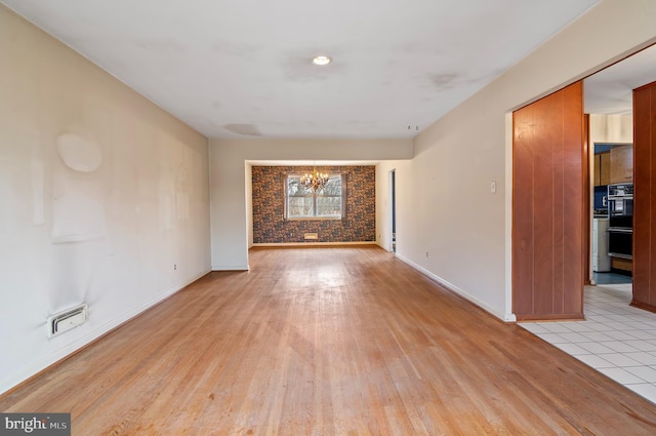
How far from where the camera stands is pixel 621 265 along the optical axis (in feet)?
16.6

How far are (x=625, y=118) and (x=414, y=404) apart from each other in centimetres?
540

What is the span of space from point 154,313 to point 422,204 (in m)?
4.41

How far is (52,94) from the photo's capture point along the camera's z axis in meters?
2.33

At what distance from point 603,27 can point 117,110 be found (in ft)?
13.4

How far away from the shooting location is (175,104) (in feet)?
12.6

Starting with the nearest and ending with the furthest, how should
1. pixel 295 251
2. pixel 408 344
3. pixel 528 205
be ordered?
pixel 408 344, pixel 528 205, pixel 295 251

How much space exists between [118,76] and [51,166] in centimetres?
126

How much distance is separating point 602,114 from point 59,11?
614cm

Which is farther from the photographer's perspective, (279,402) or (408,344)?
(408,344)

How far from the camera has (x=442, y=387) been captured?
6.45ft

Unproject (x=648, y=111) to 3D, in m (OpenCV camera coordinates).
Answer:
(3.57, -1.19, 3.43)

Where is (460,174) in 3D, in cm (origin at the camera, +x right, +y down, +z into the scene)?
(174, -56, 403)

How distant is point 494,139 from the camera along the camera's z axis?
3.24m

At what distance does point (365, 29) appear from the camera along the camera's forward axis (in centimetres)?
226

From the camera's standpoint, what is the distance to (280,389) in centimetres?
196

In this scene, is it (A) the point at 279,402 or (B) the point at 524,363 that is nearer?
(A) the point at 279,402

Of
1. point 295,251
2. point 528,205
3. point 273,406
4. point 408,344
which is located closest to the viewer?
point 273,406

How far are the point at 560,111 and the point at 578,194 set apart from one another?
0.85 m

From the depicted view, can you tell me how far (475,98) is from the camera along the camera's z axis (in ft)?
11.9

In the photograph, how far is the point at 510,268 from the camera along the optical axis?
3074 mm

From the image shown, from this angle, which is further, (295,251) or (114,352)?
(295,251)

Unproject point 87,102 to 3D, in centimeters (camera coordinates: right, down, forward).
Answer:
(-212, -102, 271)
